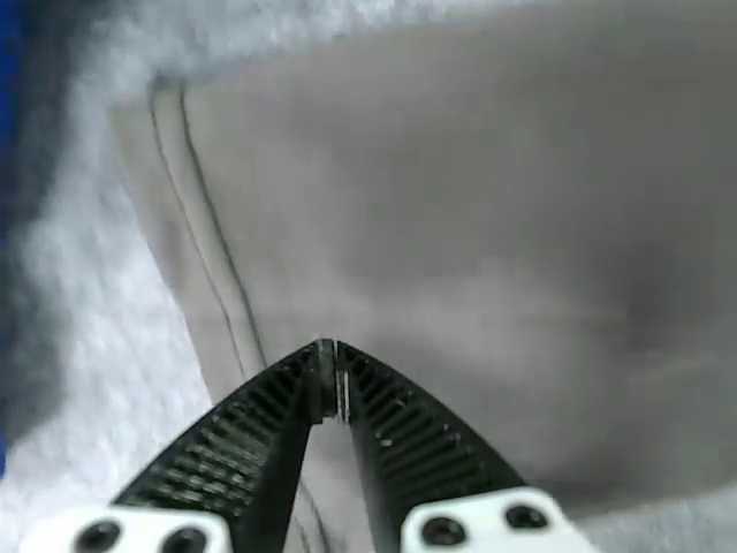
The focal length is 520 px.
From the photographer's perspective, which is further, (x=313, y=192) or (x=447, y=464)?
(x=313, y=192)

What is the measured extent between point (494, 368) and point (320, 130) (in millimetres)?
87

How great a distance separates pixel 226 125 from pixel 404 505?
0.101 m

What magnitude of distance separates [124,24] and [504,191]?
0.104 meters

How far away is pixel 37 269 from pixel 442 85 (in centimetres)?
12.3

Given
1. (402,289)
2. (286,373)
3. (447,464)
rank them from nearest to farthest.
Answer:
(447,464), (286,373), (402,289)

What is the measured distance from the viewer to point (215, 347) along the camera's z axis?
6.22 inches

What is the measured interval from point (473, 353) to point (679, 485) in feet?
0.290

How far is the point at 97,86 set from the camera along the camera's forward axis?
5.23 inches

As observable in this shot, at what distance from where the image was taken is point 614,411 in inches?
6.47

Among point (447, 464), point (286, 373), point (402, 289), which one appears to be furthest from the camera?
point (402, 289)

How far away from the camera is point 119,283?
0.496ft

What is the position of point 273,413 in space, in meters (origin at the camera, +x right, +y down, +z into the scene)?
(-0.016, 0.028, 0.103)

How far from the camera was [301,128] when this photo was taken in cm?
13.6

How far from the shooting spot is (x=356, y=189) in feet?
0.462

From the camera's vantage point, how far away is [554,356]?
15.7 cm

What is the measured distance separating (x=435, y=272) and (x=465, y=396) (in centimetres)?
4.3

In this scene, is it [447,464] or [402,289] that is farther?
[402,289]

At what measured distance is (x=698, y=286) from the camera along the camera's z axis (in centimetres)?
14.9

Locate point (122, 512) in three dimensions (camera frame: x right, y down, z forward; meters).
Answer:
(-0.033, 0.035, 0.075)

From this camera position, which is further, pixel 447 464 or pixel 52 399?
pixel 52 399

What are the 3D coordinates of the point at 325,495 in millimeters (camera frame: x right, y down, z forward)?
(-10, 76, 177)

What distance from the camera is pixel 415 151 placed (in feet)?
0.450
